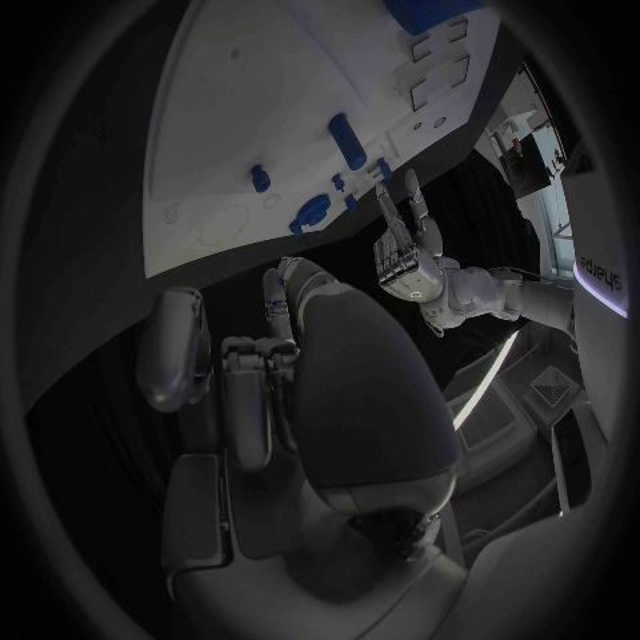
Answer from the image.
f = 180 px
**Question:** Is distance camera to pixel [214, 270] smaller than 20 cm?
**Answer:** No

**Question:** What's the distance from my viewpoint to pixel [216, 267] in centimeters? Digits only.
**Answer:** 26.3

**Question:** How far from pixel [336, 163] is pixel [363, 124] in centimeters? Digits only.
**Answer:** 6.7

**Question:** Is pixel [363, 204] less than 29 cm from the camera?
**Answer:** No

**Question:** Depth of pixel [195, 250] from the viewer in centimeters? Digits only.
**Answer:** 17.3

